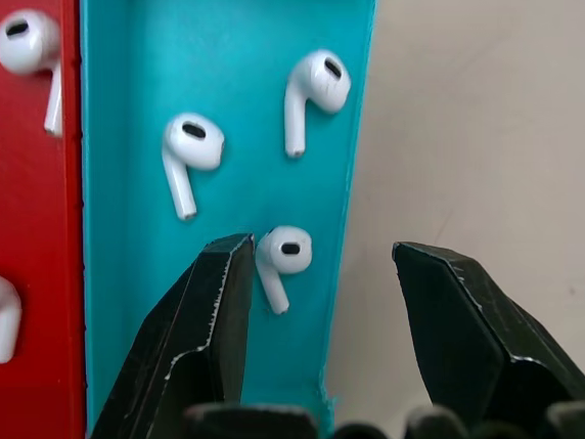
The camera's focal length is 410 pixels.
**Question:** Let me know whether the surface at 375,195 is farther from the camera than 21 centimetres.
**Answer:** No

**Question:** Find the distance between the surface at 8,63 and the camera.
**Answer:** Approximately 10.9 centimetres

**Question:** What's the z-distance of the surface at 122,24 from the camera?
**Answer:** Approximately 11.1 centimetres

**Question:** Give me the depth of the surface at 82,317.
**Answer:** Approximately 10.6 centimetres

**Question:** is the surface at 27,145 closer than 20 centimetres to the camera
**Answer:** Yes

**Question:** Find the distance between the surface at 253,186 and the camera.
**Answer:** Approximately 13.0 centimetres

